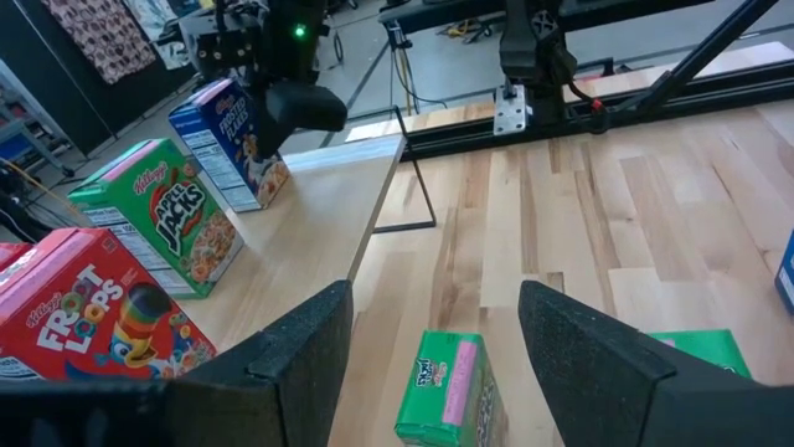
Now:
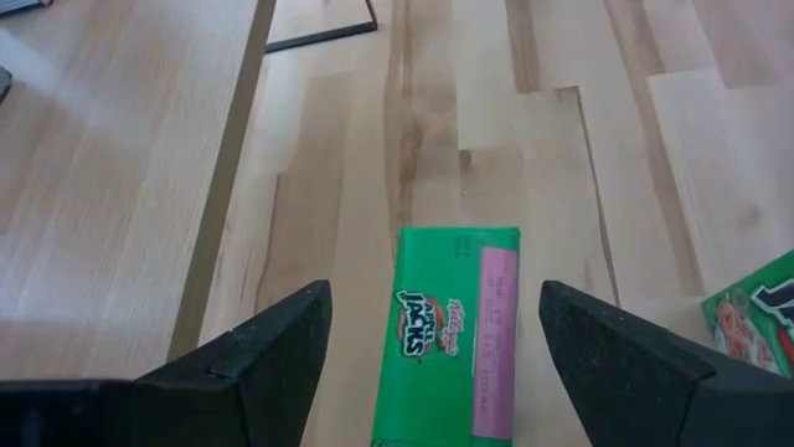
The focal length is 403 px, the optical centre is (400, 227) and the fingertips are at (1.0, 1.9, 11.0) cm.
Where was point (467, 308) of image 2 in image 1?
[449, 367]
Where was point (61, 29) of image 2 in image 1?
[270, 220]
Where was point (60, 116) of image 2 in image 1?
[263, 268]
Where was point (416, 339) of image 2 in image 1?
[422, 379]
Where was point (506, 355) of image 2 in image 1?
[464, 389]
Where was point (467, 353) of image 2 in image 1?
[445, 386]
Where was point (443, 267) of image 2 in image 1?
[440, 348]
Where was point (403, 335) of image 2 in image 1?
[417, 377]
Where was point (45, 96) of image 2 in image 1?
[257, 256]
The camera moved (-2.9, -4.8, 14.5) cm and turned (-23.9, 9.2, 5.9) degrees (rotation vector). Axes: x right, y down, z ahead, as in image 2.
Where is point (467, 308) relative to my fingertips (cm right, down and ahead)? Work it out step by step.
Same point in image 1: (449, 367)
Lens distortion: small
Without the rotation = (449, 367) rotated by (23.9, -9.2, -5.9) degrees = (387, 191)
Shift in y = 191 - 308 = -117 px
Pixels from centre = 191 - 227 = -36 px
Depth = (focal length * move down - pixels from centre * move ahead) / shift = (403 * (-4.8) - (-36) * 14.5) / (-117) = (-1934.4 - (-522)) / (-117) = -1412.4 / (-117) = 12.1 cm
Right of the camera = (x - centre x) * depth / focal length = (467 - 400) * 12.1 / 403 = 2.0 cm
Down from the camera = (y - centre y) * depth / focal length = (308 - 227) * 12.1 / 403 = 2.4 cm
From the fingertips = (right, down, depth) - fingertips = (2.0, 2.4, 12.1) - (1.0, 1.9, 11.0) = (1.0, 0.5, 1.1) cm
Would closing now pinch that exact spot? maybe
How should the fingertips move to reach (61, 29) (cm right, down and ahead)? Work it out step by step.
Same point in image 1: (270, 220)
Lens distortion: small
Without the rotation = (270, 220) rotated by (23.9, -9.2, -5.9) degrees = (166, 53)
Shift in x = 166 - 61 = 105 px
Pixels from centre = 166 - 400 = -234 px
Depth = (focal length * move right - pixels from centre * move ahead) / shift = (403 * (-2.9) - (-234) * 14.5) / 105 = (-1168.7 - (-3393)) / 105 = 2224.3 / 105 = 21.2 cm
Right of the camera ≈ -18.1 cm
Down from the camera ≈ -10.5 cm
From the fingertips = (right, down, depth) - fingertips = (-18.1, -10.5, 21.2) - (1.0, 1.9, 11.0) = (-19.1, -12.4, 10.2) cm
Would closing now pinch that exact spot? no
